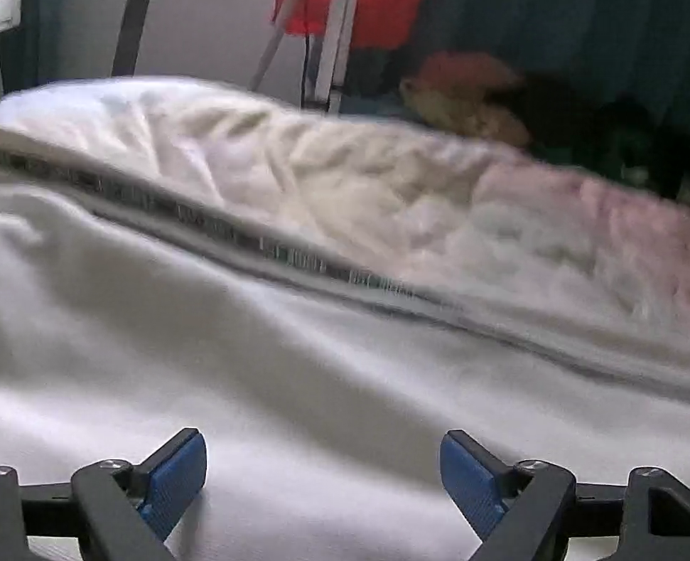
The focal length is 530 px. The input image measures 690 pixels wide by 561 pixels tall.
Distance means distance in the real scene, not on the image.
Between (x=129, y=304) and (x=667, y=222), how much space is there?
2.010ft

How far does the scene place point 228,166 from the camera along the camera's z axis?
0.436 m

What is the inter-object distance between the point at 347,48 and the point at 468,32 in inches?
21.05

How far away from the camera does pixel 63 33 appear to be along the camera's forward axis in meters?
1.548

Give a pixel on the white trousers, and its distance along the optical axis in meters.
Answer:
(192,356), 0.224 meters

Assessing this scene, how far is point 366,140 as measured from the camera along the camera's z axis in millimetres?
533

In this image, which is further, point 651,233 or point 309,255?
point 651,233

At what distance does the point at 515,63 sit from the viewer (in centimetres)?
142.7

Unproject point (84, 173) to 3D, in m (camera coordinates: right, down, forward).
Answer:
(-0.159, -0.067, 0.293)

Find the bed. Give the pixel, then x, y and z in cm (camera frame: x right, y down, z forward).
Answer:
[639,237], at (32.9, -5.2, 52.7)

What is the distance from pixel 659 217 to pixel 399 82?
3.228 feet

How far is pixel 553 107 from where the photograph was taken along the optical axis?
3.946ft

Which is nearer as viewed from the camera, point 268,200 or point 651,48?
point 268,200

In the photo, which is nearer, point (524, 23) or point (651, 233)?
point (651, 233)

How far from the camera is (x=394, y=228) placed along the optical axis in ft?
1.380

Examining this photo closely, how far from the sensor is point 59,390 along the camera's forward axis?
19.5cm

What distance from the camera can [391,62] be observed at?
4.684 feet

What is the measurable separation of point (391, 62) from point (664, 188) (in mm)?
816

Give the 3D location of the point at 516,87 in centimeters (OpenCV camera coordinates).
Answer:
(44.9, -50.6, 127.2)
